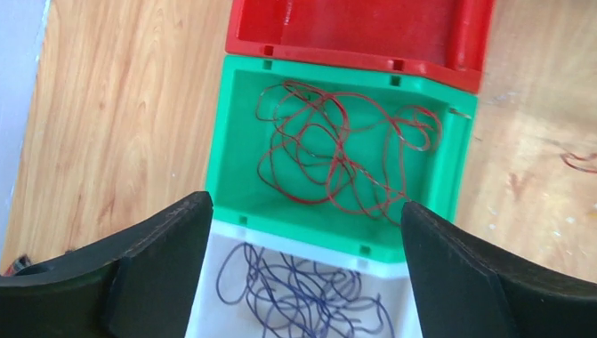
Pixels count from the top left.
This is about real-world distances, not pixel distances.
The straight-line distance between pixel (x=546, y=97) and pixel (x=421, y=44) is 10.3 cm.
Relative to the camera, pixel (x=149, y=44) sits at a depth of 38.6 cm.
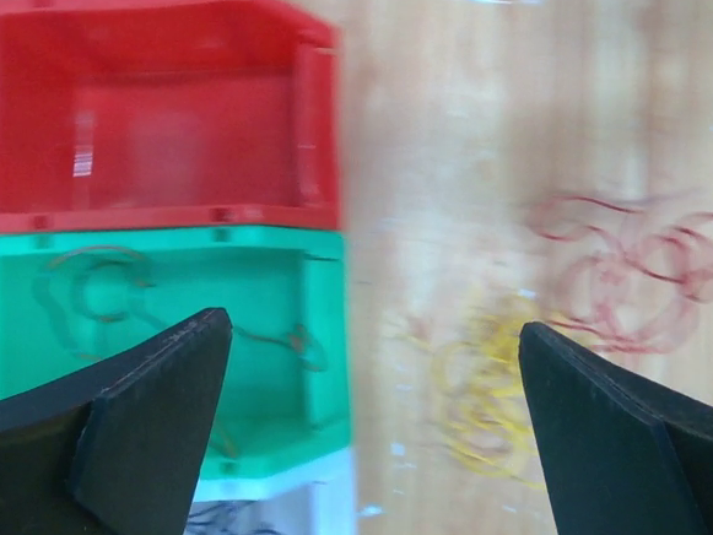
The straight-line distance between pixel (x=481, y=308) and pixel (x=181, y=76) is 24.0 cm.
Relative to the camera, pixel (x=557, y=165) sits at a depth of 33.1 cm.
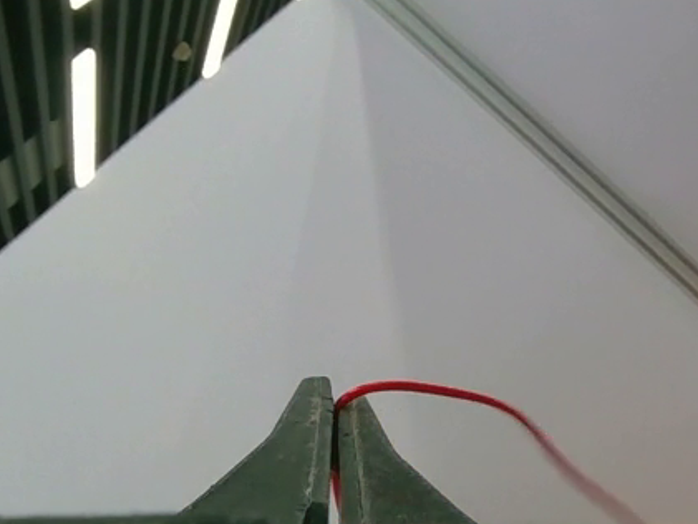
The straight-line distance between pixel (x=581, y=378) and pixel (x=214, y=82) is 56.0 cm.
Relative to the camera, pixel (x=599, y=53) sits at a depth of 85.1 cm.
